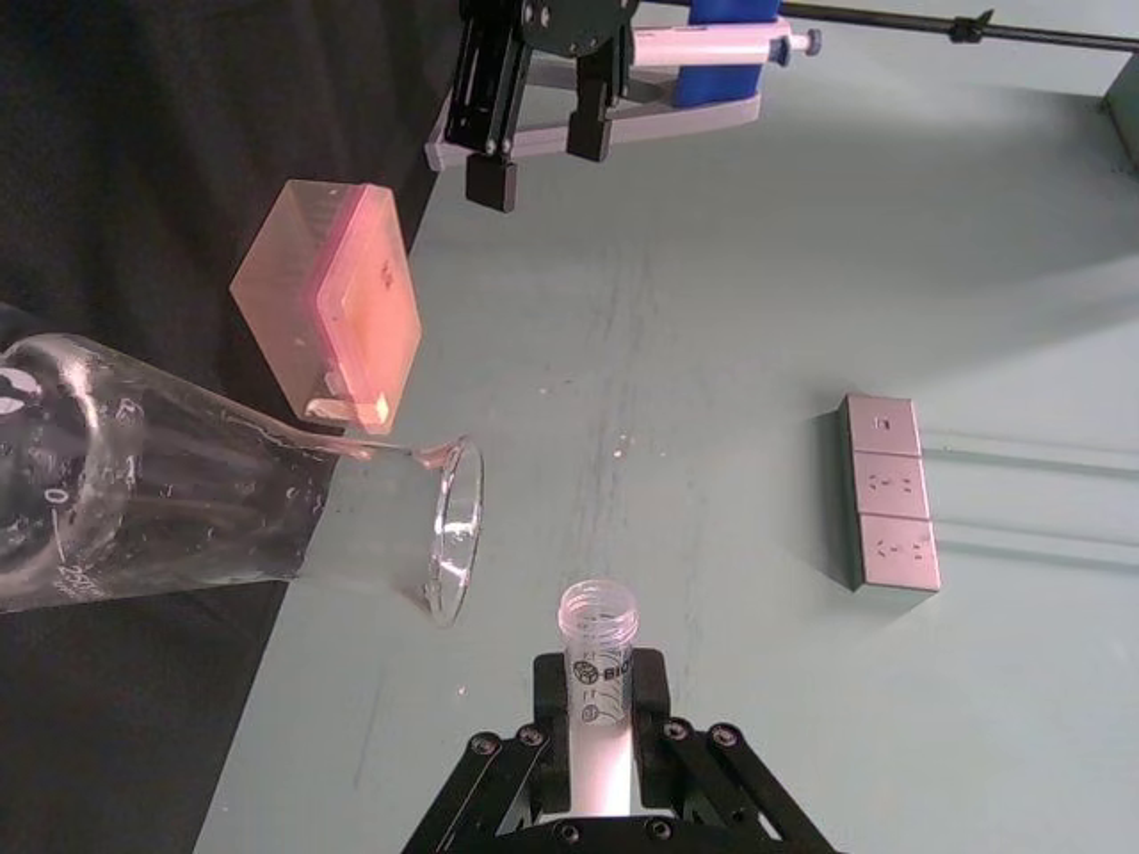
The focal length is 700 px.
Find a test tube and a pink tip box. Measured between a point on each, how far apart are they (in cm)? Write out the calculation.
Test tube: pixel (598, 618), depth ≈ 14.7 cm
Pink tip box: pixel (323, 292), depth ≈ 31.7 cm
Gap in the image plane ≈ 15.5 cm
Depth gap = 31.7 - 14.7 = 17.0 cm
Total distance = √(gap in the image plane² + depth gap²) = √(15.5² + 17.0²) = 23.0 cm
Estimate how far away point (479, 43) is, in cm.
22.8
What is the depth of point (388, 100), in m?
0.476
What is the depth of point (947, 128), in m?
1.217
